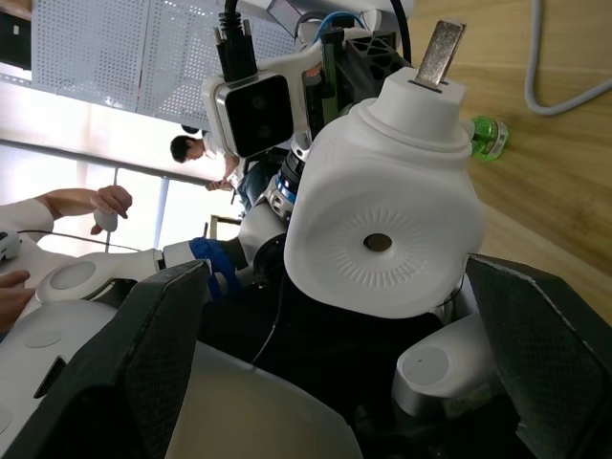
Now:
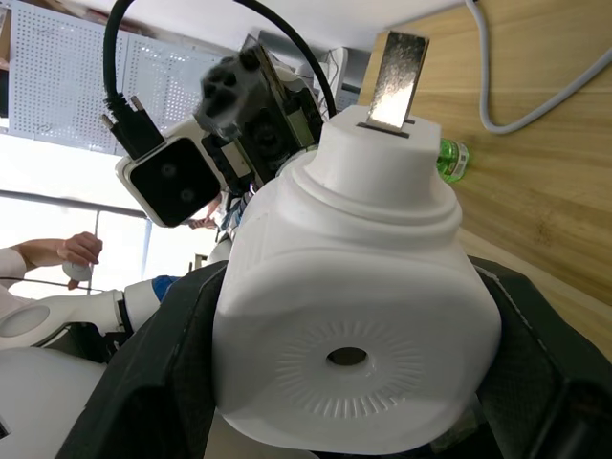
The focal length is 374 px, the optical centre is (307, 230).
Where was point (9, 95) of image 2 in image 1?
[31, 46]
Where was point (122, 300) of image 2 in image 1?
[162, 260]
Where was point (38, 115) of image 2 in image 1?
[61, 68]
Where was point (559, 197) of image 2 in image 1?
[603, 185]
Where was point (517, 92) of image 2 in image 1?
[568, 72]
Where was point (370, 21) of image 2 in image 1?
out of view
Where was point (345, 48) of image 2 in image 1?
[379, 10]
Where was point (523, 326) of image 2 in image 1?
on the gripper
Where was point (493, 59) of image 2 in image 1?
[545, 35]
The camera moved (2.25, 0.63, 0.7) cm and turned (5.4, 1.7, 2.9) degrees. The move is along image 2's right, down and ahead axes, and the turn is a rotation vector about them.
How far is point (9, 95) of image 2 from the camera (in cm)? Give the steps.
Match in image 1: (31, 46)
Lens distortion: too large to triangulate
Depth by eye ~ 121.3 cm
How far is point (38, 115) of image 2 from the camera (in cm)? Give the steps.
Match in image 1: (61, 68)
Lens distortion: small
With the camera's turn undone = (61, 68) rotated by (-5.4, -1.7, -2.9) degrees = (47, 118)
Parallax in x = 47 - 38 = 9 px, too small to triangulate
Depth by eye ~ 126.1 cm
